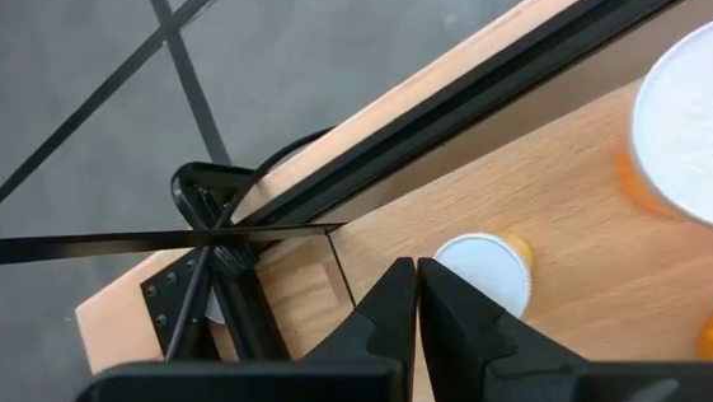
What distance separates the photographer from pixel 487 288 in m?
0.106

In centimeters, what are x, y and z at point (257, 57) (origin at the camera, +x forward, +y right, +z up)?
(134.9, -31.8, 46.2)

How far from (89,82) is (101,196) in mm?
482

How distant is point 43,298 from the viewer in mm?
1927

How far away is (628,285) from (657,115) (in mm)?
78

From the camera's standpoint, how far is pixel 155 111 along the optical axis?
1566 millimetres

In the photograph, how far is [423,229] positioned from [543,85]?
90 millimetres

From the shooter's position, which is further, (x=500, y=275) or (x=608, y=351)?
(x=608, y=351)

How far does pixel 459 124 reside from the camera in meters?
0.196

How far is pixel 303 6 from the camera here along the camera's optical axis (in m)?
1.272

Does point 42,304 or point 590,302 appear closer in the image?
point 590,302

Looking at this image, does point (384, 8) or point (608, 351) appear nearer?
point (608, 351)

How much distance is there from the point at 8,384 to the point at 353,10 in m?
2.352

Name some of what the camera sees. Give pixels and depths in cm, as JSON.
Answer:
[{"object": "small white cap", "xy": [484, 274], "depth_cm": 10.8}]

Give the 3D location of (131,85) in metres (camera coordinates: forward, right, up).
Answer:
(1.634, -0.867, 0.445)

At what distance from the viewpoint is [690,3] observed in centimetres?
16.7

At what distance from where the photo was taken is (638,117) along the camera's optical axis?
0.285ft

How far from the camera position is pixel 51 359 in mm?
1891
